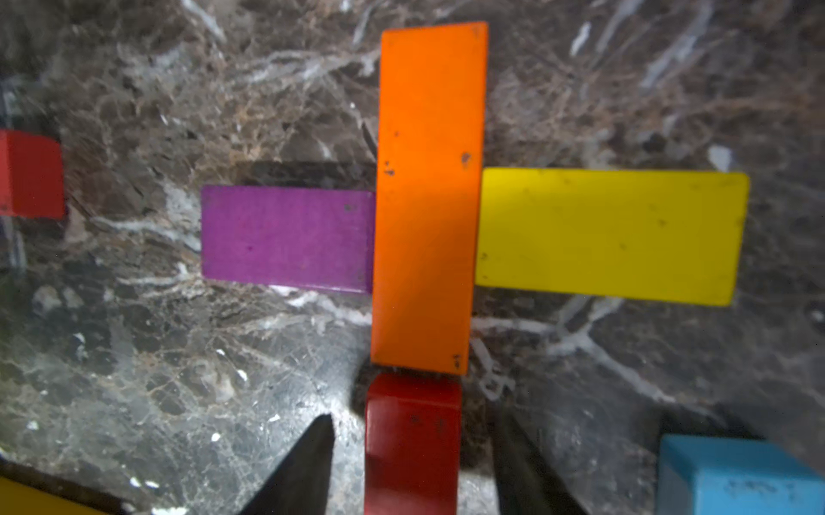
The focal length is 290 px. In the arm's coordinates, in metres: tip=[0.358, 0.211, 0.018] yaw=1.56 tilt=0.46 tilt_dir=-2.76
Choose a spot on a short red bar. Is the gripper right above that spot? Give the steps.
Short red bar: at (413, 445)
Spot straight below the gripper: (410, 429)
Offset right in the image: about 0.003 m
Offset up in the image: about 0.001 m
Image right, in the arm's axes = (cos(yaw), sin(yaw)) = (cos(1.56), sin(1.56)) = (0.011, 1.000)
Image up, in the arm's axes = (-sin(yaw), cos(yaw)) = (-1.000, 0.011)
Move = offset right * image right + offset up * image up = 0.003 * (0.011, 1.000) + 0.001 * (-1.000, 0.011) = (-0.001, 0.003) m
New position = tip + move = (0.358, 0.211) + (-0.001, 0.003) = (0.357, 0.214) m
Distance to move = sqrt((-0.001)^2 + 0.003^2) = 0.003 m
Lined up (within 0.02 m)? 0.003 < 0.02, so yes
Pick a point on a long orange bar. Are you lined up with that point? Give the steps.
Long orange bar: at (426, 195)
Spot straight below the gripper: (410, 429)
Offset right in the image: about 0.006 m
Offset up in the image: about 0.069 m
Image right, in the arm's axes = (cos(yaw), sin(yaw)) = (cos(1.56), sin(1.56)) = (0.011, 1.000)
Image up, in the arm's axes = (-sin(yaw), cos(yaw)) = (-1.000, 0.011)
Move = offset right * image right + offset up * image up = 0.006 * (0.011, 1.000) + 0.069 * (-1.000, 0.011) = (-0.069, 0.007) m
New position = tip + move = (0.358, 0.211) + (-0.069, 0.007) = (0.289, 0.218) m
Distance to move = sqrt((-0.069)^2 + 0.007^2) = 0.069 m
Lined up (within 0.02 m)? 0.069 >= 0.02, so no
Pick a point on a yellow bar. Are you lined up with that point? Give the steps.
Yellow bar: at (612, 236)
Spot straight below the gripper: (410, 429)
Offset right in the image: about 0.053 m
Offset up in the image: about 0.059 m
Image right, in the arm's axes = (cos(yaw), sin(yaw)) = (cos(1.56), sin(1.56)) = (0.011, 1.000)
Image up, in the arm's axes = (-sin(yaw), cos(yaw)) = (-1.000, 0.011)
Move = offset right * image right + offset up * image up = 0.053 * (0.011, 1.000) + 0.059 * (-1.000, 0.011) = (-0.058, 0.054) m
New position = tip + move = (0.358, 0.211) + (-0.058, 0.054) = (0.300, 0.265) m
Distance to move = sqrt((-0.058)^2 + 0.054^2) = 0.079 m
Lined up (within 0.02 m)? 0.079 >= 0.02, so no
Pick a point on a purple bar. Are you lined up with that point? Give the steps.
Purple bar: at (286, 238)
Spot straight below the gripper: (410, 429)
Offset right in the image: about -0.037 m
Offset up in the image: about 0.059 m
Image right, in the arm's axes = (cos(yaw), sin(yaw)) = (cos(1.56), sin(1.56)) = (0.011, 1.000)
Image up, in the arm's axes = (-sin(yaw), cos(yaw)) = (-1.000, 0.011)
Move = offset right * image right + offset up * image up = -0.037 * (0.011, 1.000) + 0.059 * (-1.000, 0.011) = (-0.059, -0.036) m
New position = tip + move = (0.358, 0.211) + (-0.059, -0.036) = (0.299, 0.175) m
Distance to move = sqrt((-0.059)^2 + (-0.036)^2) = 0.069 m
Lined up (within 0.02 m)? 0.069 >= 0.02, so no
